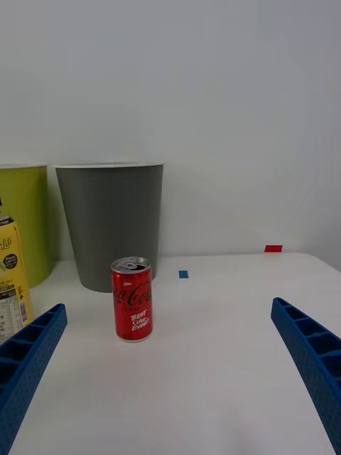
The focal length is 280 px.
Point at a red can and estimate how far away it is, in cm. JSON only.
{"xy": [132, 298], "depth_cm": 35.9}
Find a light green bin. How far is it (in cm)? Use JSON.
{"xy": [25, 220], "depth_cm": 49.2}
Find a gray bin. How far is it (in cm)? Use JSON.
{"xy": [110, 224], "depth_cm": 47.3}
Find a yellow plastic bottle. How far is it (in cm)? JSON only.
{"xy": [11, 281], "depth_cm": 35.7}
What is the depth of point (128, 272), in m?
0.353
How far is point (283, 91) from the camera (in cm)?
60.2
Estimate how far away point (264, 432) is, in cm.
25.4
